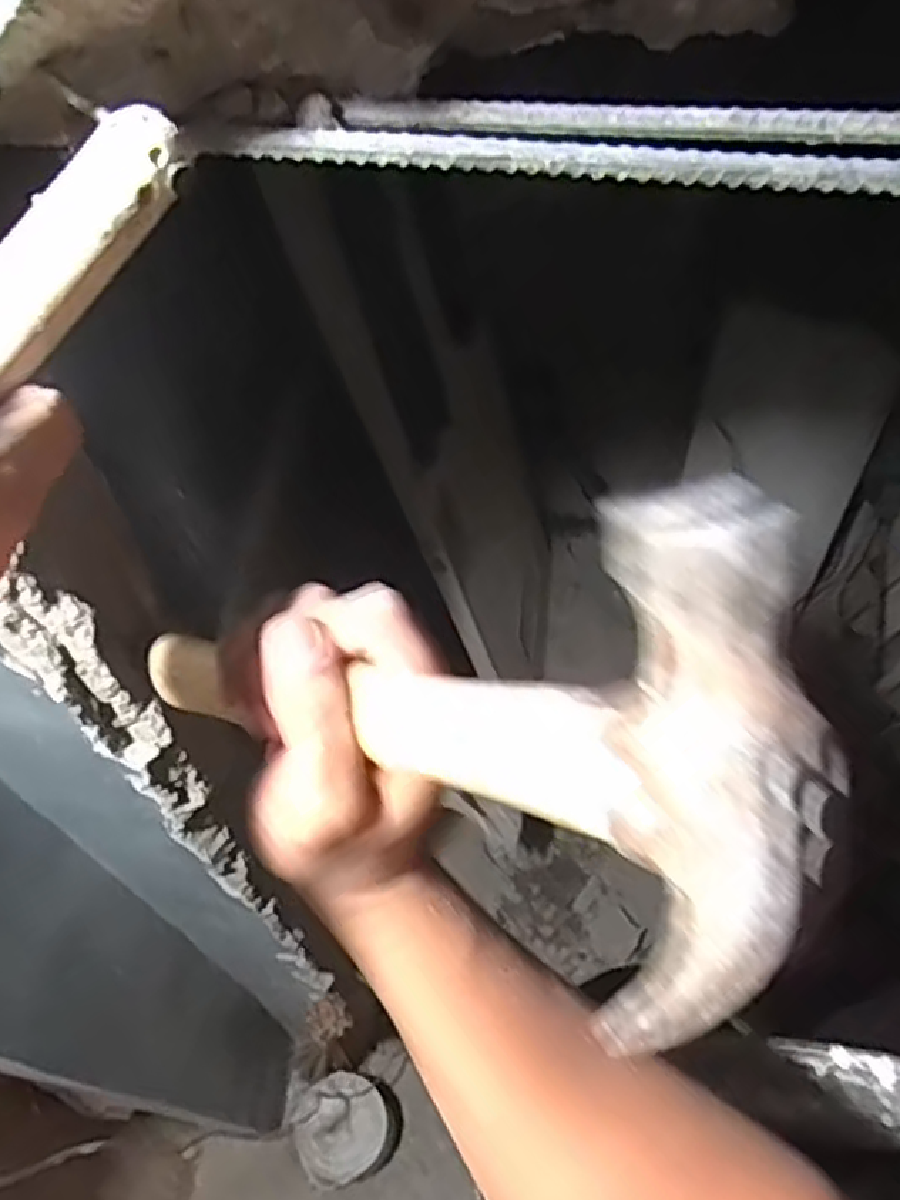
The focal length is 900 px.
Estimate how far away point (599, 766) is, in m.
0.282
